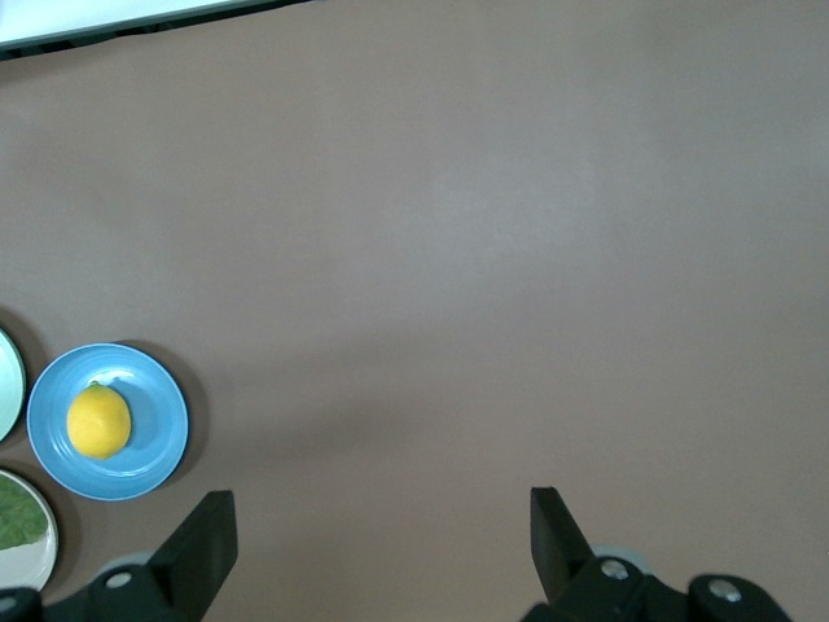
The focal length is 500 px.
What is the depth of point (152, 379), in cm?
61.7
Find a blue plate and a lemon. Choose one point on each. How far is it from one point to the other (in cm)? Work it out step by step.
Blue plate: at (157, 434), depth ≈ 62.3 cm
Lemon: at (99, 421), depth ≈ 57.8 cm
Offset in the image plane ≈ 5.2 cm
Depth offset = 62.3 - 57.8 = 4.5 cm
Straight-line distance = √(offset in the image plane² + depth offset²) = √(5.2² + 4.5²) = 6.9 cm
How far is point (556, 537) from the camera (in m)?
0.12
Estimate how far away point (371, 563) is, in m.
0.64
